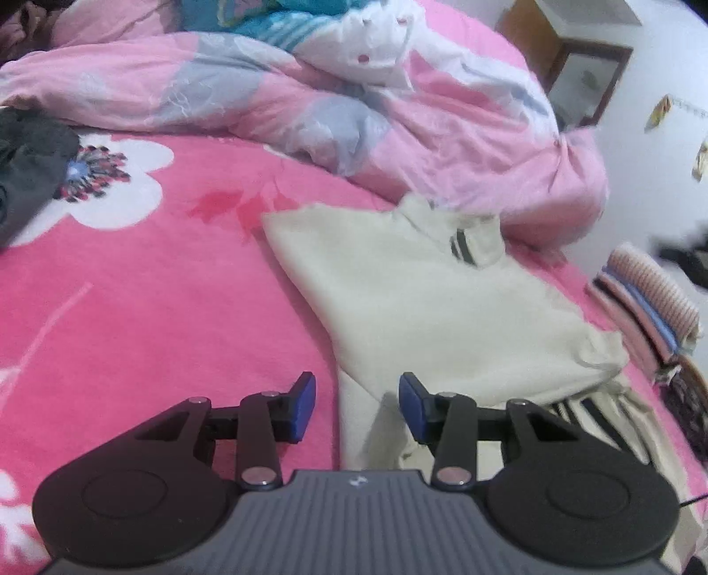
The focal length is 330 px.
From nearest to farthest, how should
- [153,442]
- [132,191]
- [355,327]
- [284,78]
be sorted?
[153,442], [355,327], [132,191], [284,78]

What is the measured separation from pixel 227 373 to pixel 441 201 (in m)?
0.410

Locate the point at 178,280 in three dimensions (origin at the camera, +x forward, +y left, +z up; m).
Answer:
(0.186, 0.111, 0.015)

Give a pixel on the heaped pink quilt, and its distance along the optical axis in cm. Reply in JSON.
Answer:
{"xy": [310, 97], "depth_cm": 47.1}

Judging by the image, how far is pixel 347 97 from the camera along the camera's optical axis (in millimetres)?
514

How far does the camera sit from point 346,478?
6.2cm

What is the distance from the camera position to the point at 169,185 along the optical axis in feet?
0.869

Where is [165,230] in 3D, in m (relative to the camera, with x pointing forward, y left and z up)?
(0.216, 0.145, 0.056)

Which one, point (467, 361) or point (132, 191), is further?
point (132, 191)

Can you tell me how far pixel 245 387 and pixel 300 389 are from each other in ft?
0.155

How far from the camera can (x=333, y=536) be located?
1.80 inches

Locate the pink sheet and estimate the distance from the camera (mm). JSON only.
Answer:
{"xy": [146, 310], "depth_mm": 157}

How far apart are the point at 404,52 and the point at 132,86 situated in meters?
0.475

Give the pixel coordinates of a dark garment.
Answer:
(31, 173)

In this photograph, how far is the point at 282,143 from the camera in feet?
1.515

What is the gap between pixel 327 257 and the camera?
0.239 metres

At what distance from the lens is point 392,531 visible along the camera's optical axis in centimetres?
4.7

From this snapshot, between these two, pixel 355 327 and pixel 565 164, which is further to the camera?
pixel 565 164

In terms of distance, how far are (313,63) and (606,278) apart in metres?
0.794

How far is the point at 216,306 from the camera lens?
0.606 ft
